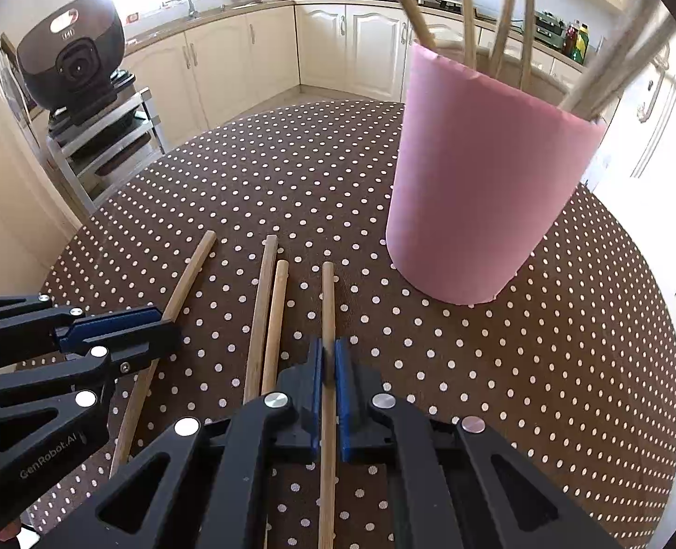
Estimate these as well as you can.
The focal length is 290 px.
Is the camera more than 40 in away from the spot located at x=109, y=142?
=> no
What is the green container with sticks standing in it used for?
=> The container holding the sticks is pink, not green.
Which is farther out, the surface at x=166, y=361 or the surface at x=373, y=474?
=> the surface at x=166, y=361
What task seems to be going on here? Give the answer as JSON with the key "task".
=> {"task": "picking up sticks from the table, probably to put them in the container"}
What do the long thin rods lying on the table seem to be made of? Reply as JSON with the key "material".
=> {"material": "wood"}
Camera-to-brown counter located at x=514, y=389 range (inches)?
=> 4.3 in
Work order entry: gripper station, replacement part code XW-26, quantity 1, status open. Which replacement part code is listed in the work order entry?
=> XW-26
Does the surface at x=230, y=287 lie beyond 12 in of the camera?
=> no
